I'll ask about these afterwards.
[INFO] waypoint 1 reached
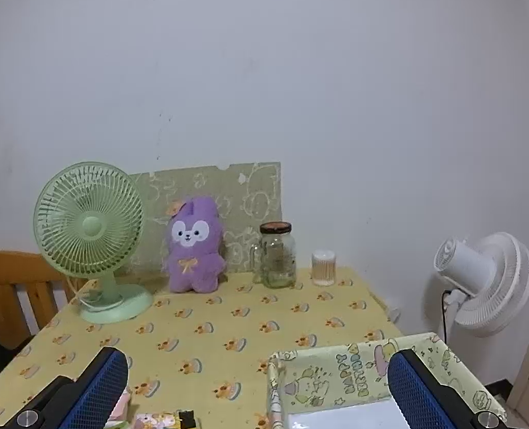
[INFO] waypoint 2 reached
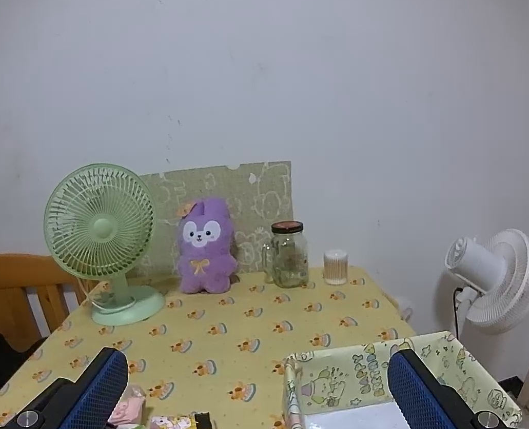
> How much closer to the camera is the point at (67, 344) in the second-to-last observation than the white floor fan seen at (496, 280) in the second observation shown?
6.1 inches.
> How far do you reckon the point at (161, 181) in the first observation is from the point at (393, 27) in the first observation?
Approx. 29.8 inches.
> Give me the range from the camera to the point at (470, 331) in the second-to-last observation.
Approx. 25.1 inches.
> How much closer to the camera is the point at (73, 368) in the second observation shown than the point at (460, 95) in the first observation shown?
13.6 inches.
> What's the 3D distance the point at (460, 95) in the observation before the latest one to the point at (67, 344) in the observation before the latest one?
Approx. 45.3 inches.
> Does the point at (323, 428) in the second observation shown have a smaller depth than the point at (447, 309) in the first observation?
Yes.
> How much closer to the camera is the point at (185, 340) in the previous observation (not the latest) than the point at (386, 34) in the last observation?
8.5 inches.
